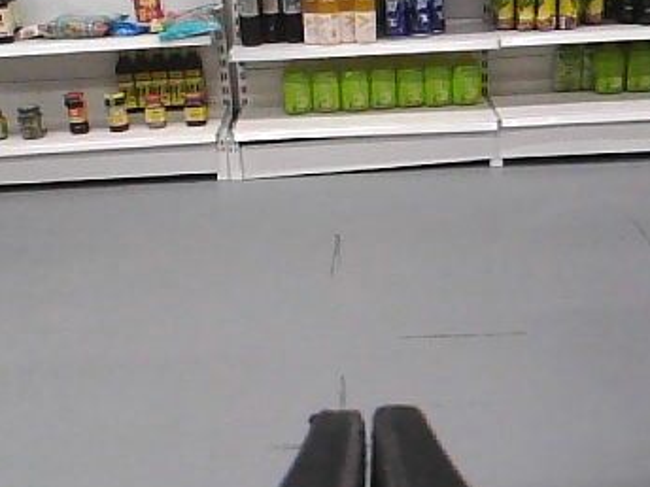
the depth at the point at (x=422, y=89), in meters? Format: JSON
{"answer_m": 3.30}

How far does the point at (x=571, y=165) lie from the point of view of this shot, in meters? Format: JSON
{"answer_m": 3.15}

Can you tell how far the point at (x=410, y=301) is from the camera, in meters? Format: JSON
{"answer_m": 2.29}

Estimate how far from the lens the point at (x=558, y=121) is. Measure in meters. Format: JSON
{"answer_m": 3.12}

